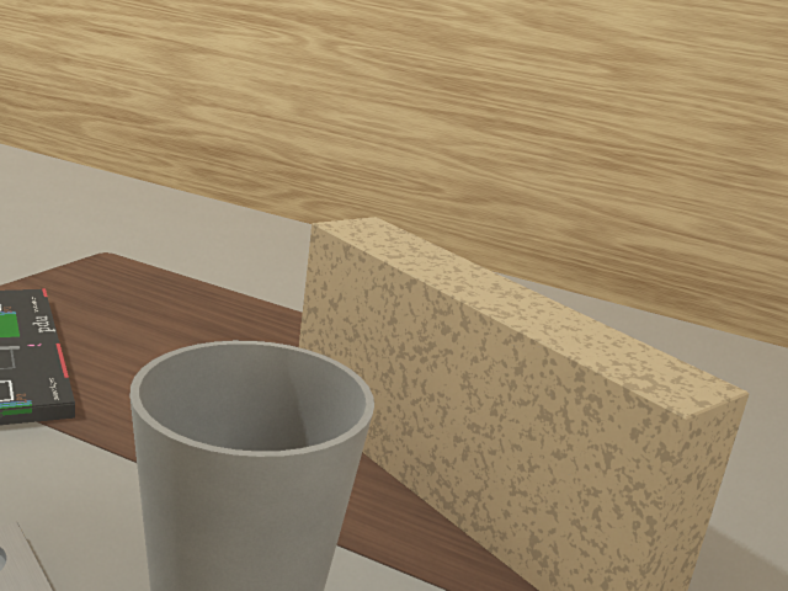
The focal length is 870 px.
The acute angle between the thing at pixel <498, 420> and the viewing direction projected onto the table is 43 degrees.
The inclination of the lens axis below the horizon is 21 degrees.
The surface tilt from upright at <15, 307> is 90 degrees.
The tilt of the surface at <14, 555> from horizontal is 1 degree.
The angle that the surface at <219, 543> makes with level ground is 84 degrees.
